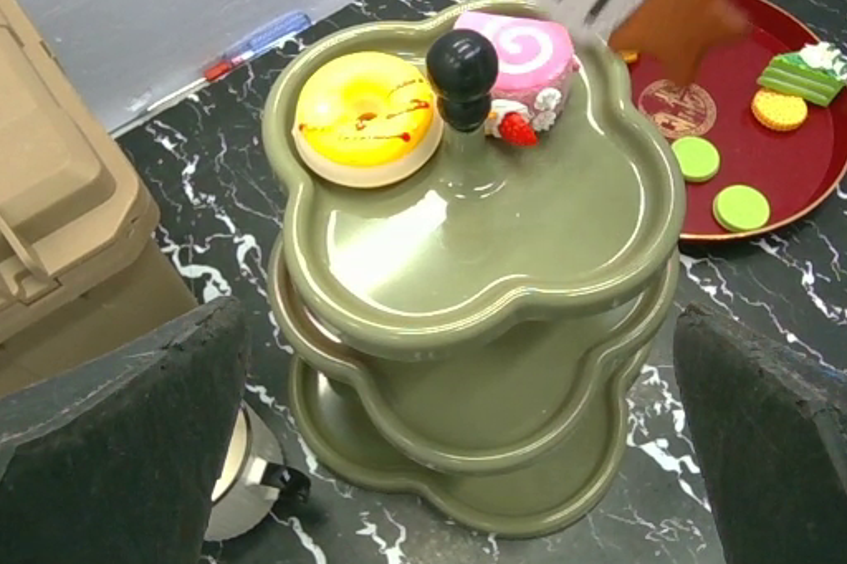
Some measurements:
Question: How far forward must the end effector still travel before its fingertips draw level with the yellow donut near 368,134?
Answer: 15.2cm or so.

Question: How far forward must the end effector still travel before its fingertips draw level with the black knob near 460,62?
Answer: 14.3cm or so.

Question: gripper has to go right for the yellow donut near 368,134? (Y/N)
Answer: N

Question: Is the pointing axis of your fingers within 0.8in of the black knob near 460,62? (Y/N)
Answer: N

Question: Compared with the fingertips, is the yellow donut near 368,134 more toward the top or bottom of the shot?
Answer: The yellow donut near 368,134 is nearer the top of the shot than the fingertips.

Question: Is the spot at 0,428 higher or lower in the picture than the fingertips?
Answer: The spot at 0,428 is lower in the picture.

